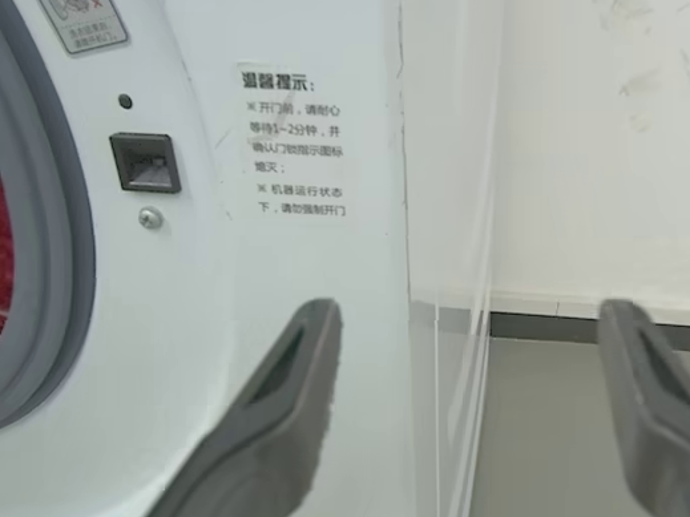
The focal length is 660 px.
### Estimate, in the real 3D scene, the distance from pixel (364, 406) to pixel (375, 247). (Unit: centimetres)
7.1 centimetres

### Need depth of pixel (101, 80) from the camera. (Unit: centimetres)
24.2 centimetres

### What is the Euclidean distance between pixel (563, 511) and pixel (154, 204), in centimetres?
56.8 centimetres

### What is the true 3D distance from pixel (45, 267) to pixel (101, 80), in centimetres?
8.7 centimetres

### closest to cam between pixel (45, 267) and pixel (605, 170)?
pixel (45, 267)

